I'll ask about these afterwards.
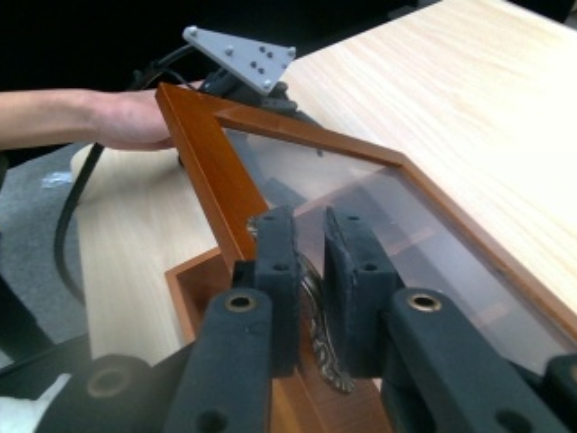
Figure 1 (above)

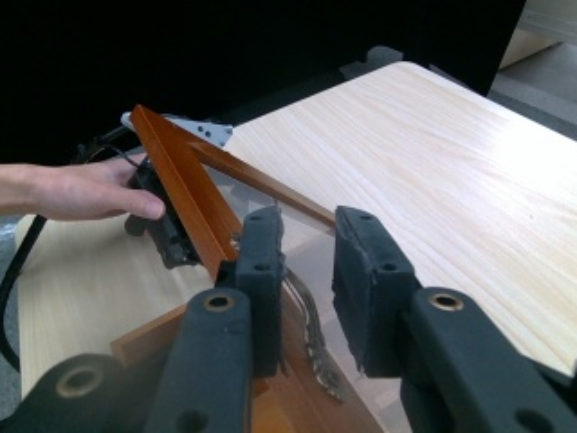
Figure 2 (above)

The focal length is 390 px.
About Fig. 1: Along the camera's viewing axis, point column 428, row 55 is 48.2 cm out.
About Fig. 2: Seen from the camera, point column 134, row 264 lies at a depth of 39.8 cm.
